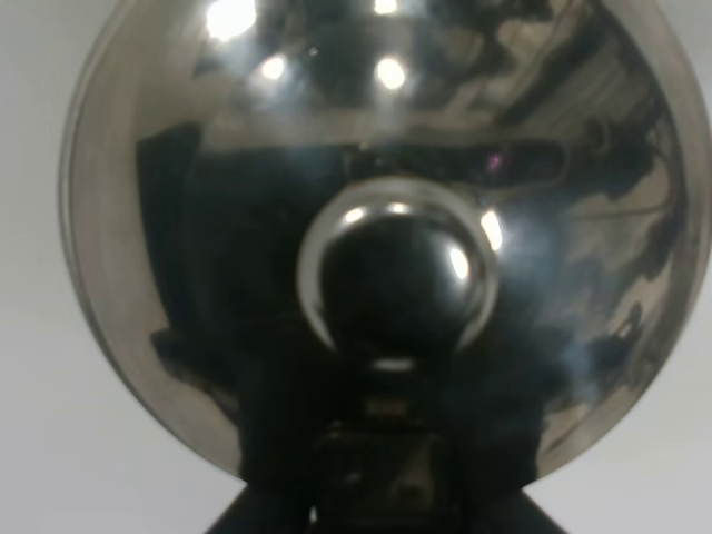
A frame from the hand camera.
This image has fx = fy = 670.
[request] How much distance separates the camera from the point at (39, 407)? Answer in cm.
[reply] 29.0
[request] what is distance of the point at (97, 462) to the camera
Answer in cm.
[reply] 29.9
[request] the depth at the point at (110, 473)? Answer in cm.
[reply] 30.0
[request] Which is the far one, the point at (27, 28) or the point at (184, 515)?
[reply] point at (184, 515)
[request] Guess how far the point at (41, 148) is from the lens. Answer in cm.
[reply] 26.7
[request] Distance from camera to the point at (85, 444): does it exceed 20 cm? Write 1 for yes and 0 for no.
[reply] 1
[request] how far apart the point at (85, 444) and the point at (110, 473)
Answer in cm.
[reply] 1.7
